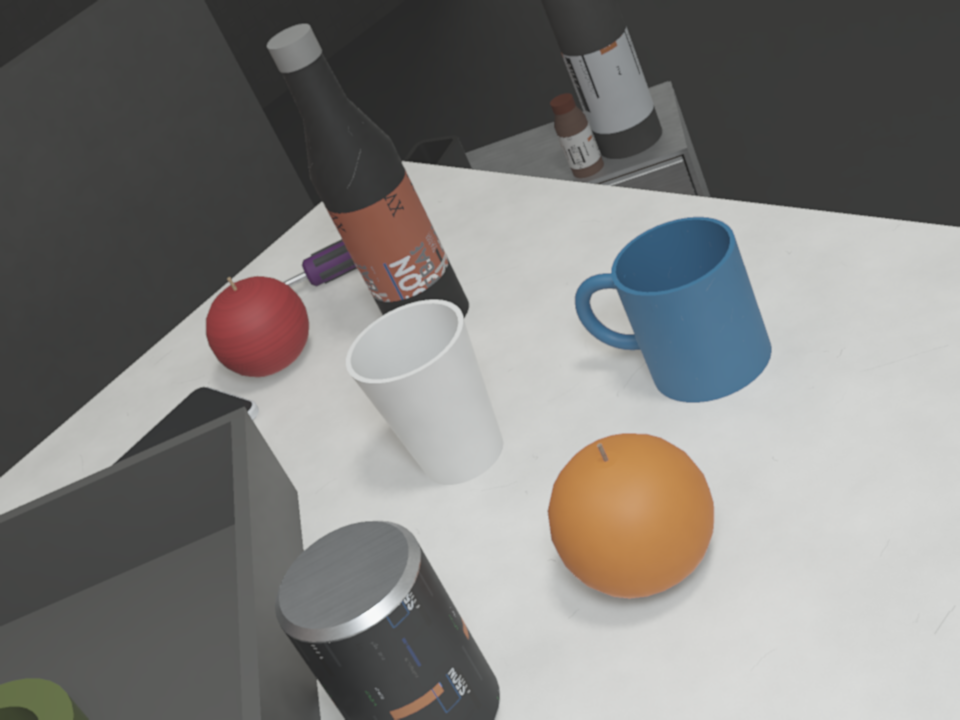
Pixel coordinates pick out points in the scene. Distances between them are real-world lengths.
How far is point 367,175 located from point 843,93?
6.146 feet

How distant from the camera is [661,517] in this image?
670 mm

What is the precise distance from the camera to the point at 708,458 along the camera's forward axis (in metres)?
0.78

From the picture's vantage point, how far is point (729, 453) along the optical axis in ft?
2.55

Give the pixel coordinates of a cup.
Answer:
(432, 394)

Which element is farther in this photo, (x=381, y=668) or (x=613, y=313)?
(x=613, y=313)

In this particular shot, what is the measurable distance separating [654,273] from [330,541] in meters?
0.28

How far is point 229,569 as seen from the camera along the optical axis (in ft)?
2.83

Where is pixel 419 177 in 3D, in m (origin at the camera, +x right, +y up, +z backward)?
(-0.052, 0.155, -1.191)

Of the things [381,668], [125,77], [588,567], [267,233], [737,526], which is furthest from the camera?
[267,233]

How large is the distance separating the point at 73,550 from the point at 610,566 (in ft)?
1.26

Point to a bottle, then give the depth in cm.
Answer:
(364, 185), 91.1 cm

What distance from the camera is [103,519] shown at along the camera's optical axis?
2.881 ft

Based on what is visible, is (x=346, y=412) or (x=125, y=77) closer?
(x=346, y=412)

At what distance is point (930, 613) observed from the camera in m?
0.64

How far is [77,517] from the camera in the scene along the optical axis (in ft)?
2.87

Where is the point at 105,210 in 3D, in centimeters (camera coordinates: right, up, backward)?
(-33.8, 13.5, -126.3)

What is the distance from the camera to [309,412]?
0.97m

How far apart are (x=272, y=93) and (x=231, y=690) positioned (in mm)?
3043
